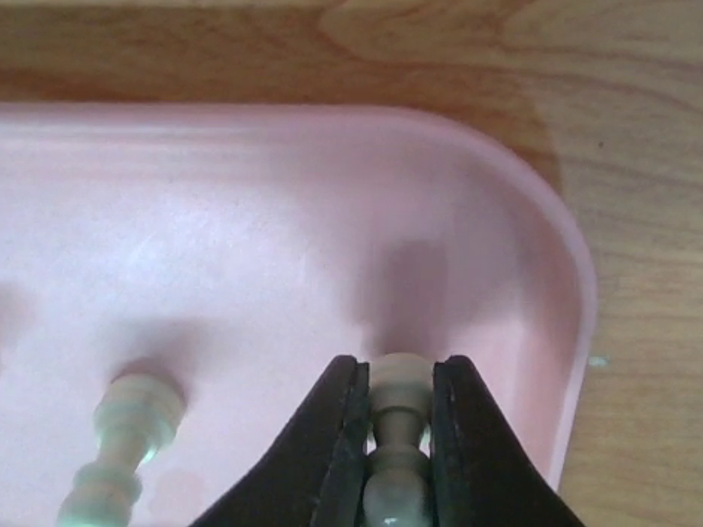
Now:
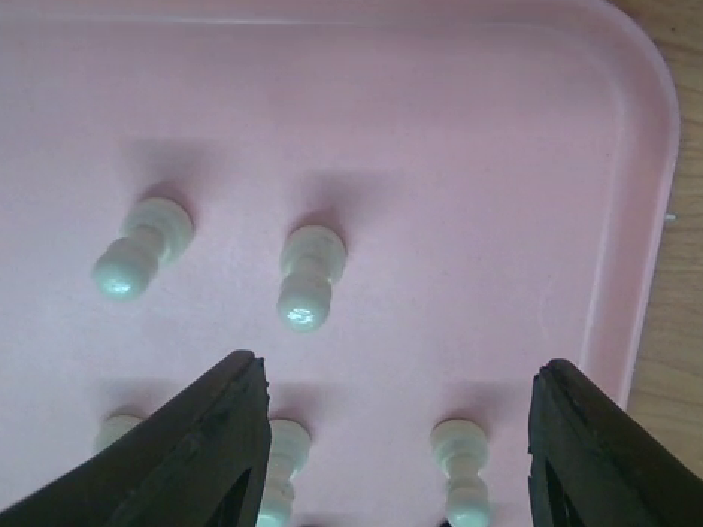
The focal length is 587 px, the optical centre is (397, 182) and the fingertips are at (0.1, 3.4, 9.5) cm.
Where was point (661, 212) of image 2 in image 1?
[576, 392]
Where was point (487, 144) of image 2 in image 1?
[348, 289]
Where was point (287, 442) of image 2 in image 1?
out of view
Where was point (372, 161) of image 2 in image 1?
[202, 306]
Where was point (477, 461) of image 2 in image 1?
out of view
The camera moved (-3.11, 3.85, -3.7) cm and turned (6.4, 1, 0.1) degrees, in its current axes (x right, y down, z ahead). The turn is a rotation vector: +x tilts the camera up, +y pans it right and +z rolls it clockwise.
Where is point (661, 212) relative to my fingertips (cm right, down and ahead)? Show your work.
Match in image 1: (576, 392)
Lens distortion: small
Corrected for the turn = (576, 392) rotated by (-6.4, -1, -0.1) degrees = (574, 468)
Disparity in y = 468 - 212 = 256 px
Pixels from centre = 468 - 182 = 286 px
Depth = (focal length * move down - pixels from centre * move ahead) / disparity = (587 * 3.85 - 286 * (-3.7)) / 256 = (2259.95 - (-1058.2)) / 256 = 3318.15 / 256 = 13.0 cm
Right of the camera = (x - centre x) * depth / focal length = (661 - 397) * 13.0 / 587 = 5.8 cm
Down from the camera = (y - centre y) * depth / focal length = (212 - 182) * 13.0 / 587 = 0.7 cm
From the fingertips = (right, down, depth) - fingertips = (5.8, 0.7, 13.0) - (0.1, 3.4, 9.5) = (5.7, -2.7, 3.5) cm
Is that point where the fingertips would close? no
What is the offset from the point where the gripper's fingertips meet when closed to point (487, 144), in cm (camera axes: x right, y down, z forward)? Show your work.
Match in image 1: (348, 289)
Lens distortion: small
Corrected for the turn = (348, 289) rotated by (-6.4, -1, -0.1) degrees = (336, 359)
Disparity in y = 359 - 144 = 215 px
Pixels from centre = 359 - 182 = 177 px
Depth = (focal length * move down - pixels from centre * move ahead) / disparity = (587 * 3.85 - 177 * (-3.7)) / 215 = (2259.95 - (-654.9)) / 215 = 2914.85 / 215 = 13.6 cm
Right of the camera = (x - centre x) * depth / focal length = (487 - 397) * 13.6 / 587 = 2.1 cm
Down from the camera = (y - centre y) * depth / focal length = (144 - 182) * 13.6 / 587 = -0.9 cm
From the fingertips = (right, down, depth) - fingertips = (2.1, -0.9, 13.6) - (0.1, 3.4, 9.5) = (2.0, -4.3, 4.1) cm
Is that point where the fingertips would close? no
